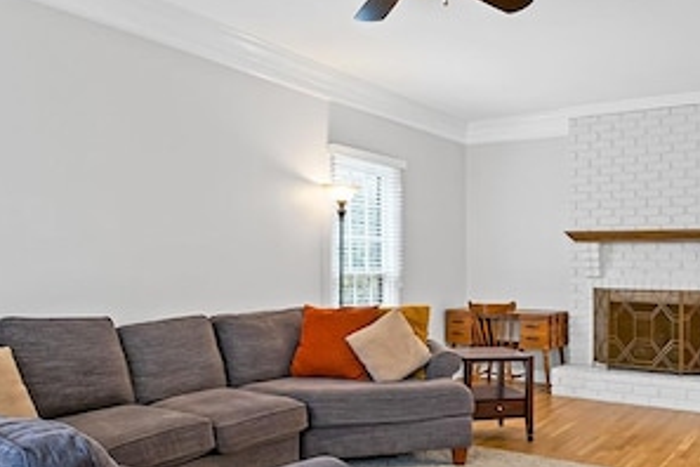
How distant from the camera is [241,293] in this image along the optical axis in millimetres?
4761

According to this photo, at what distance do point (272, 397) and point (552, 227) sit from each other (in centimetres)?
386

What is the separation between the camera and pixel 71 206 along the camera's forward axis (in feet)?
12.6

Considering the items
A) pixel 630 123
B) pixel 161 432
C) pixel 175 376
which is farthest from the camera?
pixel 630 123

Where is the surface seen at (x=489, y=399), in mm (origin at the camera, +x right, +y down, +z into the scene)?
(943, 1117, 4573)

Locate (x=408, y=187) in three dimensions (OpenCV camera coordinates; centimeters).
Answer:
(56, -41, 640)

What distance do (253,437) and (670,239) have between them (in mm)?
4090

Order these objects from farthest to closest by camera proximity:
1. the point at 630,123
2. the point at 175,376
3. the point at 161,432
1. the point at 630,123
2. the point at 175,376
3. the point at 161,432

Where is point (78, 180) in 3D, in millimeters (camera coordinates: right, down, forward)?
(-1405, -272, 3893)

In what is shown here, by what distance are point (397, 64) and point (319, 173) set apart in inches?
38.9

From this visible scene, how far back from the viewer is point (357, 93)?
569 centimetres

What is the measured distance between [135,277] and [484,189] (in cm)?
401

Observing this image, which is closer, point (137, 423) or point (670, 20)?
point (137, 423)

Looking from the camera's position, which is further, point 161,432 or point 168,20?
point 168,20

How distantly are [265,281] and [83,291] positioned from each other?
51.7 inches

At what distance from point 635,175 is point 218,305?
12.4 ft

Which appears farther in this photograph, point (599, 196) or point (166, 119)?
point (599, 196)

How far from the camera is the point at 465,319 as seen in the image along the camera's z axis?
258 inches

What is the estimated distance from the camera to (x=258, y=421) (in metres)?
3.48

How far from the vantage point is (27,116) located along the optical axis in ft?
12.1

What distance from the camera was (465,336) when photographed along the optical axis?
6592mm

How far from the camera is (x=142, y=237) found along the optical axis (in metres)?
4.18

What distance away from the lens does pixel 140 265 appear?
13.7 feet
